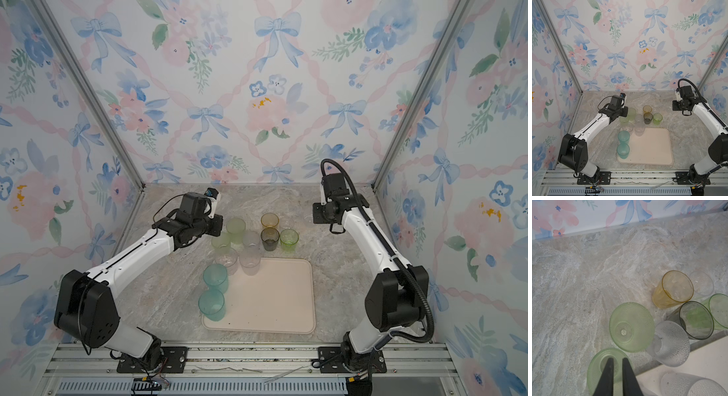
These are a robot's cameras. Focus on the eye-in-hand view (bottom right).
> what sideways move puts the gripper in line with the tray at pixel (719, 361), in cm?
right by 25.3
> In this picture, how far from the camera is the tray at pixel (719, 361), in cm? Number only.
27.5
